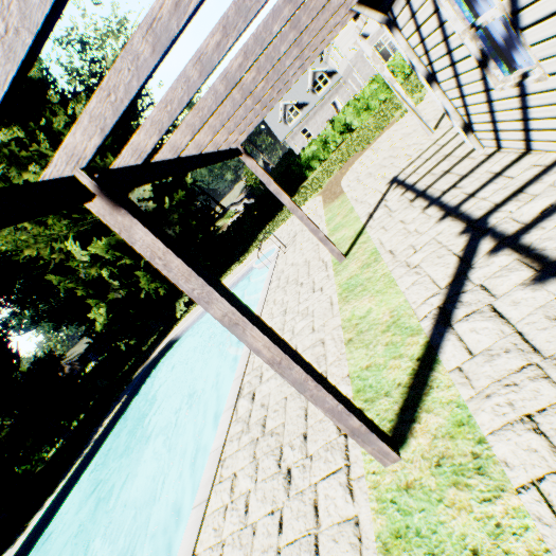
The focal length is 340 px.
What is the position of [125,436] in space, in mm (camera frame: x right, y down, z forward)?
(-6631, 6934, 14606)

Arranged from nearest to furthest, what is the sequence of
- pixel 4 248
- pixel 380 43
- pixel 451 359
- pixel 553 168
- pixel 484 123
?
1. pixel 451 359
2. pixel 553 168
3. pixel 484 123
4. pixel 4 248
5. pixel 380 43

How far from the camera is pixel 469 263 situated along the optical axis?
3.82m

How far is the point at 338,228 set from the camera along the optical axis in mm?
9310

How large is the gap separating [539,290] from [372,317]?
6.57 feet

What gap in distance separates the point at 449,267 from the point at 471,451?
2.32 m

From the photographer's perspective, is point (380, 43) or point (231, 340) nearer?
point (231, 340)

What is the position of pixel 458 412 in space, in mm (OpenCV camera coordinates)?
(1388, 1040, 2572)

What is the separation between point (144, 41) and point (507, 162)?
5.05 metres

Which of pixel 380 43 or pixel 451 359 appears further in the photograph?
pixel 380 43

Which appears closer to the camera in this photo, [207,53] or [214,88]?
[207,53]

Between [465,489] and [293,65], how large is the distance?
557cm

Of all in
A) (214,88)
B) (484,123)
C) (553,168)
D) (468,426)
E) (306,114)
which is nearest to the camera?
(468,426)

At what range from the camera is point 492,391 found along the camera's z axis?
248 cm

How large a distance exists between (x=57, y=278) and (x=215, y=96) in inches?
838

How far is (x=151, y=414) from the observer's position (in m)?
16.3

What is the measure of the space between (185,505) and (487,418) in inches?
398

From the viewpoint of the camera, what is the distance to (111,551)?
1109 centimetres

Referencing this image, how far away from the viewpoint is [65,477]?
1279 cm

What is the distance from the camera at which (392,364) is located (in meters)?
3.54

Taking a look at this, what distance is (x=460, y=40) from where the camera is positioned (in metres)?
4.15

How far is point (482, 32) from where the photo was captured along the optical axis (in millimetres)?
4056

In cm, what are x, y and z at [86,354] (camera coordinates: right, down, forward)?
(-3482, 1397, 6151)
